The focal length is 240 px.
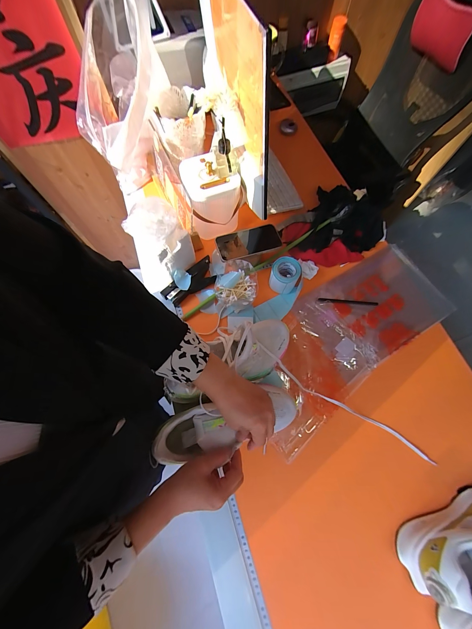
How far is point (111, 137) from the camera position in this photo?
60.7 centimetres

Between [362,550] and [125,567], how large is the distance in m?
0.406

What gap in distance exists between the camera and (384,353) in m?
0.551

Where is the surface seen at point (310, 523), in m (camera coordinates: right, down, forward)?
(0.138, 0.389, 0.453)

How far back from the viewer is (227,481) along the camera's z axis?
35.5 centimetres

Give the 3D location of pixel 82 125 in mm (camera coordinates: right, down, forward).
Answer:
(-359, -444, 570)

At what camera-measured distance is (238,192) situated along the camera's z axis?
1.795ft

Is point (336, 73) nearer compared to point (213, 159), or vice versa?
point (213, 159)

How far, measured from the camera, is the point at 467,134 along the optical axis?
1.098m

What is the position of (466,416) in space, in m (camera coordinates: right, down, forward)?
(0.491, 0.217, 0.519)

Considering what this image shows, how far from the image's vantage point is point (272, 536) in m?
0.442

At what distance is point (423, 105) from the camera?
1046mm

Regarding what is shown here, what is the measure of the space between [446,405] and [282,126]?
2.995ft

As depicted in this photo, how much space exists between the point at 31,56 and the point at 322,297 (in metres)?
0.910

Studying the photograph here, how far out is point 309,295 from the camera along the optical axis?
59.8 centimetres

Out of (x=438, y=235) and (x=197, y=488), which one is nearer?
(x=197, y=488)

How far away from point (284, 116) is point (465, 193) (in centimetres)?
174.4

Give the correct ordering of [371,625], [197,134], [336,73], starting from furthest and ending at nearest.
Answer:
[336,73]
[197,134]
[371,625]

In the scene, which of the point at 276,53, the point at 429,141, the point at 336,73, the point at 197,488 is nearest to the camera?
the point at 197,488

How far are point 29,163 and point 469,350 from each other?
7.097 feet

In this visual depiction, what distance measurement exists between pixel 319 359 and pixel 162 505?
0.397 meters

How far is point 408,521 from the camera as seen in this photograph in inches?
17.52

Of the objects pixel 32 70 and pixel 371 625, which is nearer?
pixel 371 625
